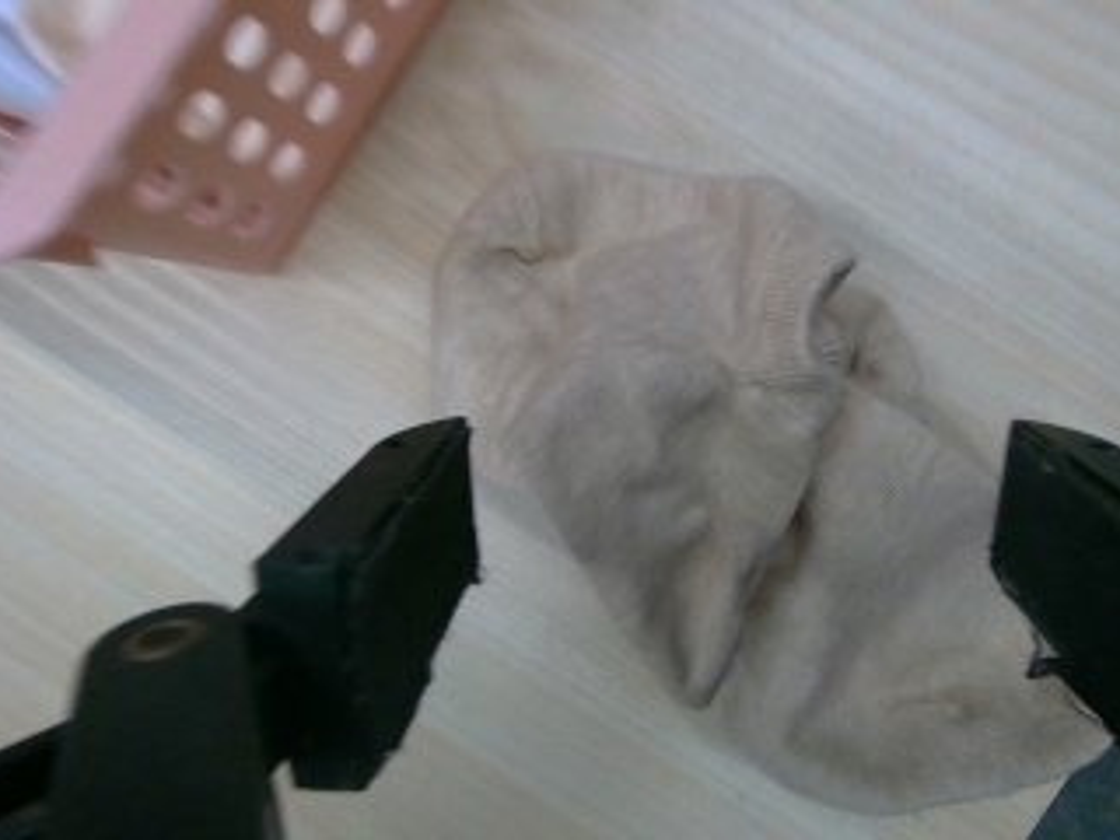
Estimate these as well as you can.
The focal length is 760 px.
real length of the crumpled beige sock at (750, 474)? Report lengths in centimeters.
around 19.2 centimeters

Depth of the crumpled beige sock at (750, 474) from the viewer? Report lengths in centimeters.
around 17.8 centimeters

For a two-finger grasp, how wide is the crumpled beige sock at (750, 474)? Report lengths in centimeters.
around 9.6 centimeters

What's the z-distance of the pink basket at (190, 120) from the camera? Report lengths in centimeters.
around 13.0 centimeters

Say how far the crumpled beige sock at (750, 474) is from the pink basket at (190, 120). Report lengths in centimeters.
around 12.9 centimeters

